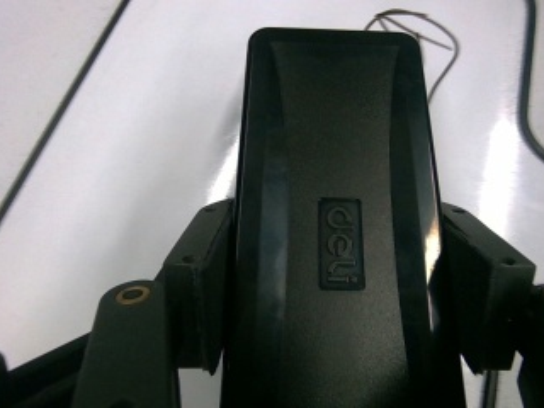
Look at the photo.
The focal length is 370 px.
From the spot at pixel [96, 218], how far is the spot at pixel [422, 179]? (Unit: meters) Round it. 0.10 m
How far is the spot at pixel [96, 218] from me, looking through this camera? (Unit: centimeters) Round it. 13 cm
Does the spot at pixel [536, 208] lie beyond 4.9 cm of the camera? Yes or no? yes
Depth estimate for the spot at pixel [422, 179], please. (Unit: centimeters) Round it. 8 cm
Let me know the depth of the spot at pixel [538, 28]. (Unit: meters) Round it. 0.14 m
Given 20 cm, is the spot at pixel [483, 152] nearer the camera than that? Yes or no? yes
